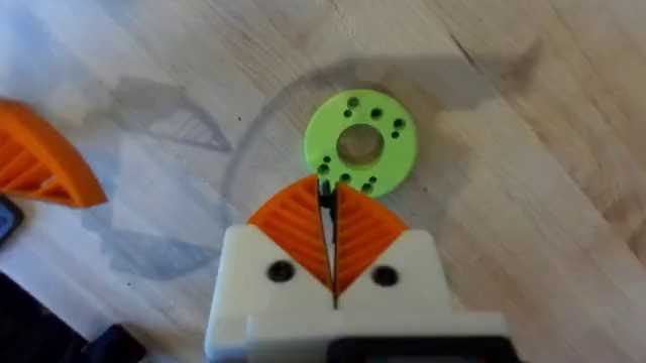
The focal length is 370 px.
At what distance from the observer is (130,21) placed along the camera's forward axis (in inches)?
11.47

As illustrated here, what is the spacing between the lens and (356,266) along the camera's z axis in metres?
0.155

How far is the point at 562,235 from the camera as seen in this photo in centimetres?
31.9

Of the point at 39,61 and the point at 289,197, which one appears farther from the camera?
the point at 39,61

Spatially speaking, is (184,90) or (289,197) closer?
(289,197)

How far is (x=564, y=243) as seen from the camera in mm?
321

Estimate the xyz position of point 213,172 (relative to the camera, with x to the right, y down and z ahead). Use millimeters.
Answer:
(-99, -3, 321)

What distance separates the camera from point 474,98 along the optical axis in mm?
293

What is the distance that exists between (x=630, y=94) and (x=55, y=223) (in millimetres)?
503

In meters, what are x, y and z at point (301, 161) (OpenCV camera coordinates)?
(-0.022, -0.012, 0.314)

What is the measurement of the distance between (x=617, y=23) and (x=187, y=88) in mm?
333

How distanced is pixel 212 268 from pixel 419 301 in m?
0.258

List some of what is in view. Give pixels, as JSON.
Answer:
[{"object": "thin black screw", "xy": [325, 206]}]

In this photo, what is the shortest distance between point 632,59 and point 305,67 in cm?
24.9

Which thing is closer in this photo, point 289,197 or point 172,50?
point 289,197

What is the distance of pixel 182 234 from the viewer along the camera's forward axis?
0.339 m

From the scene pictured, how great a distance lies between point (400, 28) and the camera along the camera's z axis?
0.282 meters

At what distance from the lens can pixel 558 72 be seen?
28.4cm
